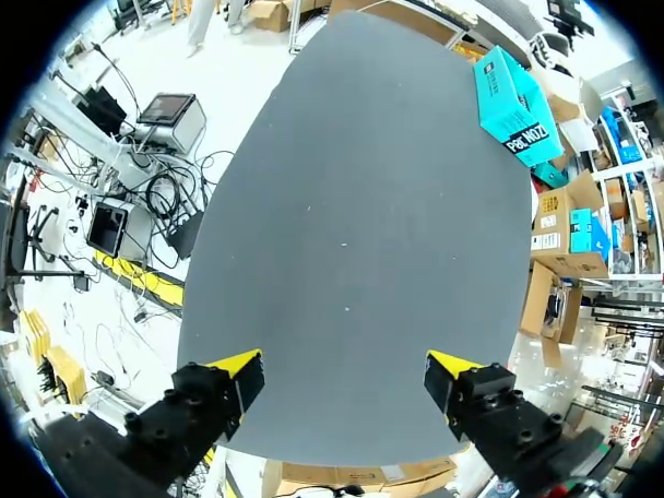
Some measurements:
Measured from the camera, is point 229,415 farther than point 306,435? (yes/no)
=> no
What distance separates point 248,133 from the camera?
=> Point 248,133 sits about 333 mm away.
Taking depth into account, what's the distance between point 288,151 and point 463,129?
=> It's about 403 mm.
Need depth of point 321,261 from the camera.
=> Roughly 333 mm from the viewpoint.
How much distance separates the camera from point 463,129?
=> Its depth is about 422 mm.
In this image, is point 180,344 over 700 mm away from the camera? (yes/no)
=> no
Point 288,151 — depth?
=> Around 341 mm.
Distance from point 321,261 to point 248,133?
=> I get 247 mm.
